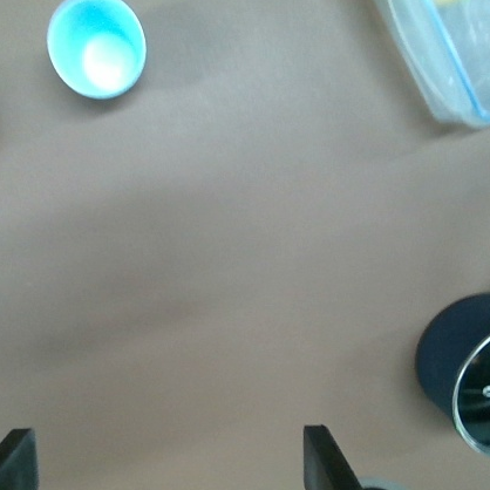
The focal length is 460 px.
My hand camera: how far up or down to the blue bowl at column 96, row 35 from my aim?
[A] down: 25 cm [B] up: 25 cm
=> [B]
What lateral correction lines the TCP up with the blue bowl?
[A] left: 9 cm [B] right: 9 cm
=> [A]
Tell me the along-axis distance from the gripper's tips to the blue bowl.
[A] 11 cm [B] 47 cm [C] 18 cm [D] 29 cm
=> [D]
